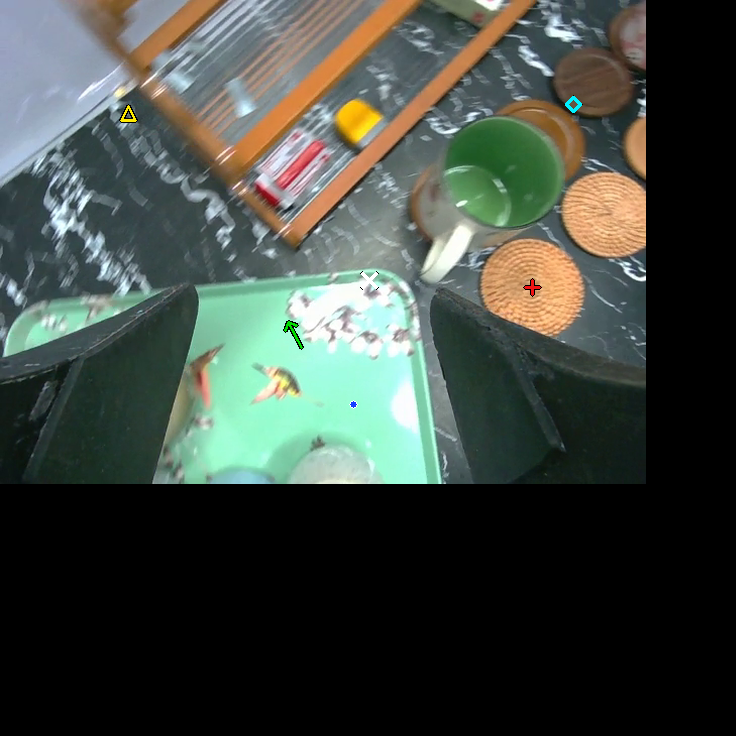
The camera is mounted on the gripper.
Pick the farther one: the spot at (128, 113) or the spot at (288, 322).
spot at (128, 113)
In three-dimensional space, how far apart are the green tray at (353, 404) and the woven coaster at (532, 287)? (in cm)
22.7
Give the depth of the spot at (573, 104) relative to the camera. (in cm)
45.5
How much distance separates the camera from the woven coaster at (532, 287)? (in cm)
42.1
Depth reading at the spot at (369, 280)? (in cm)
43.2
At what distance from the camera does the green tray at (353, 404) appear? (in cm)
40.9
